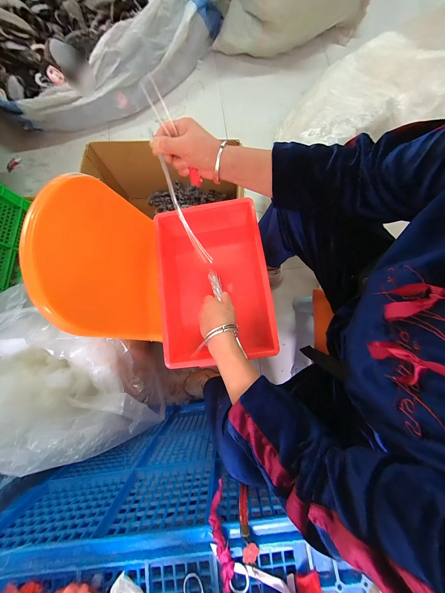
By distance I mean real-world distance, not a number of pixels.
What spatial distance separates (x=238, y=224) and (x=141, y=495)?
624mm

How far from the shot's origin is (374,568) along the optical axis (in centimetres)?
15.8

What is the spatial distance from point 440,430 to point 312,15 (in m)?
1.64

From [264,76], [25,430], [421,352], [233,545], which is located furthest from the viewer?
[264,76]

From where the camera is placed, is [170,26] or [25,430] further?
[170,26]

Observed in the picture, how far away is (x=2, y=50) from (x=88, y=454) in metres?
1.60

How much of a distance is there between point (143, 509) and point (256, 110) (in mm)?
1594

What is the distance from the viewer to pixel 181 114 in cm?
104.3

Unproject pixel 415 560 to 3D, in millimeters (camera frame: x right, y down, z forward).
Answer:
(144, 198, 148)

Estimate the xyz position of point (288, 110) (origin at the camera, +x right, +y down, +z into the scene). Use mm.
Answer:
(346, -976, 1037)

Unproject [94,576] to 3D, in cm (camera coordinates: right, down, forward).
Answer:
(-17.8, 38.9, 27.4)

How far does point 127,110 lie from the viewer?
0.96m

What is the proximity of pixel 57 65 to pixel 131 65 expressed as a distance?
13.20 inches

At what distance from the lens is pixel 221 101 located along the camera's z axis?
1.05 meters

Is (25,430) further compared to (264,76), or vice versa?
(264,76)

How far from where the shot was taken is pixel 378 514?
0.18 metres

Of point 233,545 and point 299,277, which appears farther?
point 299,277

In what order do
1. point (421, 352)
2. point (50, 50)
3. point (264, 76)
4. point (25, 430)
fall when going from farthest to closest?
1. point (264, 76)
2. point (50, 50)
3. point (25, 430)
4. point (421, 352)

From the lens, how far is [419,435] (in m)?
0.19

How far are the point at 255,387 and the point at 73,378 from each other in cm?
55.1

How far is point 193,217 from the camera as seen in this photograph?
0.49m

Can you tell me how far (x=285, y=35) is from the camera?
3.143 ft

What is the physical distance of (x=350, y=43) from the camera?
1063 mm
